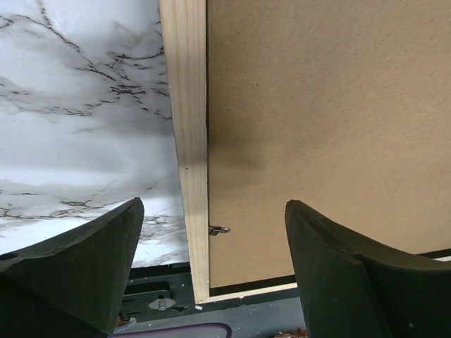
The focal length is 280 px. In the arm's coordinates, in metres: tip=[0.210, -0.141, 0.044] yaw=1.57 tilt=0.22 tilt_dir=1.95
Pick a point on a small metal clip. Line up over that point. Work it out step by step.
Small metal clip: at (213, 230)
Going straight down, the gripper lands at: (209, 181)
Error right in the image ≈ 0.002 m
Error up in the image ≈ -0.068 m
Image right, in the arm's axes = (cos(yaw), sin(yaw)) = (cos(1.57), sin(1.57)) = (0.001, 1.000)
Image up, in the arm's axes = (-sin(yaw), cos(yaw)) = (-1.000, 0.001)
Move = error right * image right + error up * image up = 0.002 * (0.001, 1.000) + (-0.068) * (-1.000, 0.001) = (0.068, 0.002) m
New position = tip + move = (0.210, -0.141) + (0.068, 0.002) = (0.278, -0.139) m
Length of the move = sqrt(0.068^2 + 0.002^2) = 0.068 m
Lined up before the move (within 0.02 m)? 0.068 >= 0.02, so no
